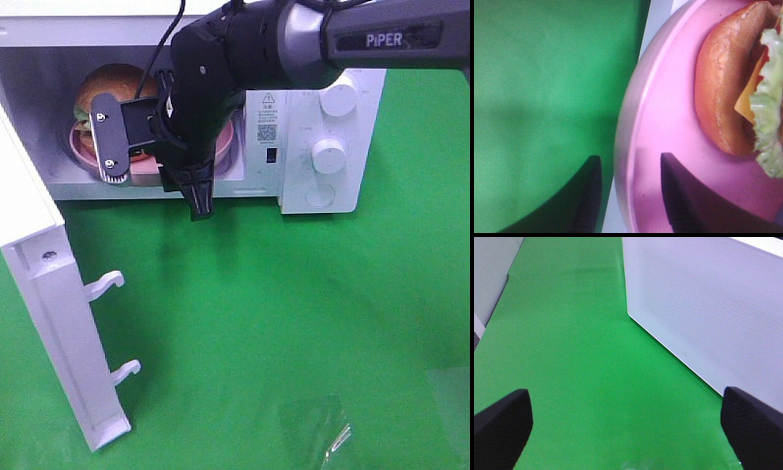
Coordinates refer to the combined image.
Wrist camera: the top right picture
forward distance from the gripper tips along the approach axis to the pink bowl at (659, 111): 40 mm
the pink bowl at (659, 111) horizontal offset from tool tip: 20 mm to the right
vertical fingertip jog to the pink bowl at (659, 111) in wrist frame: 16 mm up
